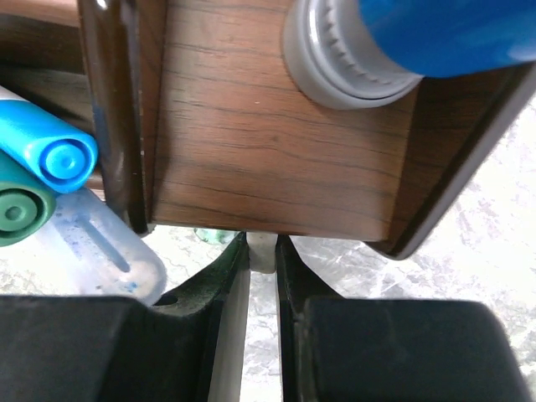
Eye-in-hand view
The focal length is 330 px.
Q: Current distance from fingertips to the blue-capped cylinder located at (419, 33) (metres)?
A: 0.118 m
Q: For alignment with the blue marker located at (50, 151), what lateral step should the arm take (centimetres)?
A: 3.6 cm left
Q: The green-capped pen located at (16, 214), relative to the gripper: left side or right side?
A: left
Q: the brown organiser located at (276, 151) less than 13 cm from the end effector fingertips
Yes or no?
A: yes
